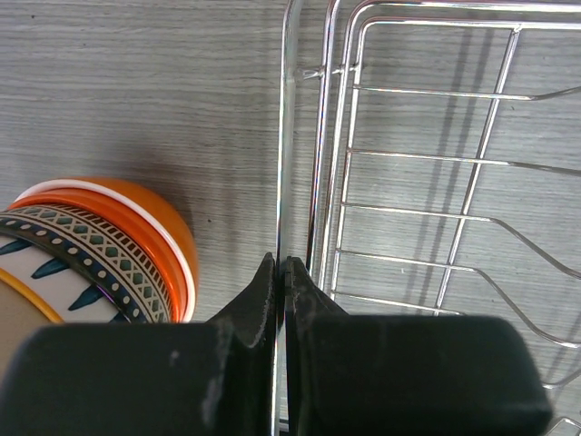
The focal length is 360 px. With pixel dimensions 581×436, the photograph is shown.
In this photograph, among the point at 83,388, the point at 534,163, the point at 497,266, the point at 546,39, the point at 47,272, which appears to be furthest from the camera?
the point at 497,266

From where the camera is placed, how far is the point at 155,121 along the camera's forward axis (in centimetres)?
21.5

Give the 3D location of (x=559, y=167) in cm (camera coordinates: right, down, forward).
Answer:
(14.3, -2.8, 18.8)

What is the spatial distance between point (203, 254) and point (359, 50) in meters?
0.164

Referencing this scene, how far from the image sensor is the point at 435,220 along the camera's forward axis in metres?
0.212

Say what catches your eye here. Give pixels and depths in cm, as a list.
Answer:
- orange bowl (162, 227): 18.1 cm

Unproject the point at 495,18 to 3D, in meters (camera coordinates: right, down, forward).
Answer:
(0.095, -0.094, 0.165)

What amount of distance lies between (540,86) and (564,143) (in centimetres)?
3.3

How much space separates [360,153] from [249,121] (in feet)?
0.218

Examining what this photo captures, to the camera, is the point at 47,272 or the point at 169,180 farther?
the point at 169,180

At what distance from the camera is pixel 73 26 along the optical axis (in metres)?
0.199

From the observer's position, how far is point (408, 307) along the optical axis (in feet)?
0.795

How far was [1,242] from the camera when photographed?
0.135 m

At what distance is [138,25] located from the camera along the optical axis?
192 millimetres

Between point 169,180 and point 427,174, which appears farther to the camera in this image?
point 169,180

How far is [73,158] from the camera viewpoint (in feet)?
0.775

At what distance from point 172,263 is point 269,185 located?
75 mm

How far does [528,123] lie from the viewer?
181 millimetres
